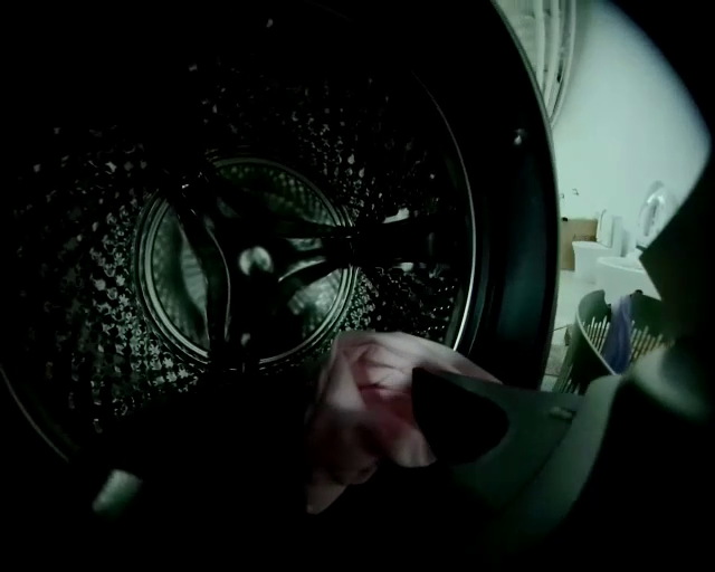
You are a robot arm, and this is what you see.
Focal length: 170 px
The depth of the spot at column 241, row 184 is 0.303 metres.
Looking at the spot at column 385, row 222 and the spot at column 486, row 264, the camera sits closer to the spot at column 486, row 264.
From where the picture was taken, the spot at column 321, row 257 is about 0.448 metres away.
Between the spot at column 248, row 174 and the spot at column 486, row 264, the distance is 0.484 metres.
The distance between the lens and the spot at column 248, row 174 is 0.307 metres.
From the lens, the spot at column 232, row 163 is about 0.273 metres away.
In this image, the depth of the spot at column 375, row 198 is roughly 0.343 metres.
